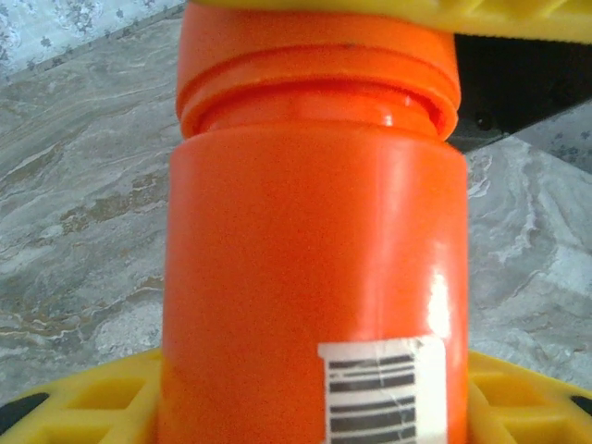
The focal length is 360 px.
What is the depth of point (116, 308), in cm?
28.9
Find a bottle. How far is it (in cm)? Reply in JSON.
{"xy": [310, 277], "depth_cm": 4.7}
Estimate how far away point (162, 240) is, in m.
0.332
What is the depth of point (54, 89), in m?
0.419
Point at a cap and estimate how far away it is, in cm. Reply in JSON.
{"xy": [314, 65], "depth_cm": 4.9}
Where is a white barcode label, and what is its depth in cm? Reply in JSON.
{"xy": [381, 388], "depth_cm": 4.7}
